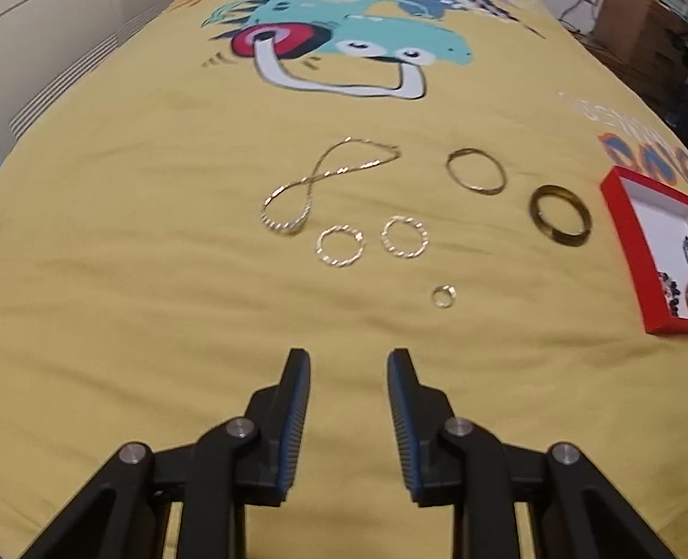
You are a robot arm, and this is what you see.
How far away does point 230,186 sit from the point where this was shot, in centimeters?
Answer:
Around 32.9 cm
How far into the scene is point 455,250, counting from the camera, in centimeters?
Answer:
Around 30.2 cm
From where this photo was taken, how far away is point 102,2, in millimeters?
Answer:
Around 759 mm
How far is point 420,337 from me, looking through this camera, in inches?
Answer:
Around 10.3 in
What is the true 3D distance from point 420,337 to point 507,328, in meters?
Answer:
Around 0.074 m
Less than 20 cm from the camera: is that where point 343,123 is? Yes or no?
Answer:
No
